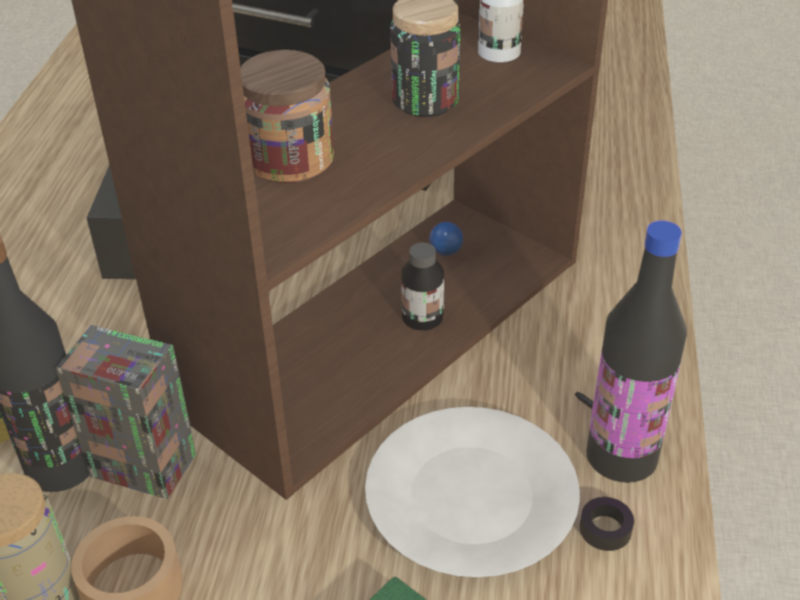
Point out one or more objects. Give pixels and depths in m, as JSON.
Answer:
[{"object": "jar", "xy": [425, 56], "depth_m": 1.060}, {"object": "bottle", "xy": [422, 288], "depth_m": 1.232}]

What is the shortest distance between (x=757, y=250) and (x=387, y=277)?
1461 millimetres

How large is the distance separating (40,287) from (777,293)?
65.96 inches

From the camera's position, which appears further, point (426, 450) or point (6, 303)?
point (426, 450)

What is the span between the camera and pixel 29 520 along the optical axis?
2.980ft

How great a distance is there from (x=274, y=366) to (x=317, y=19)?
0.582m

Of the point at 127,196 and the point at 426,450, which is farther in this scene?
the point at 426,450

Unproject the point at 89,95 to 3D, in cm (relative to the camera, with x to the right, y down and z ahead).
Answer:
(-49.4, -32.6, 171.2)

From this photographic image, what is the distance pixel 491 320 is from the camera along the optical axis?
4.226 ft

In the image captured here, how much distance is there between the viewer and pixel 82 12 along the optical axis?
2.883 feet

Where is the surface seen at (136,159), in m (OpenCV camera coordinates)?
(-0.232, -0.124, 0.946)

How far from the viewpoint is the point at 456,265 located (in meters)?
1.366

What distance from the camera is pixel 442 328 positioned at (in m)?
1.279

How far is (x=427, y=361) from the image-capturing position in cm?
123.7

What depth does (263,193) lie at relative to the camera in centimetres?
101.7

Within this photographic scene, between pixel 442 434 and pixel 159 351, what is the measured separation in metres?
0.316

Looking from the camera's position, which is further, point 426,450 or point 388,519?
point 426,450

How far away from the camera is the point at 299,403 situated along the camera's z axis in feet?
3.908
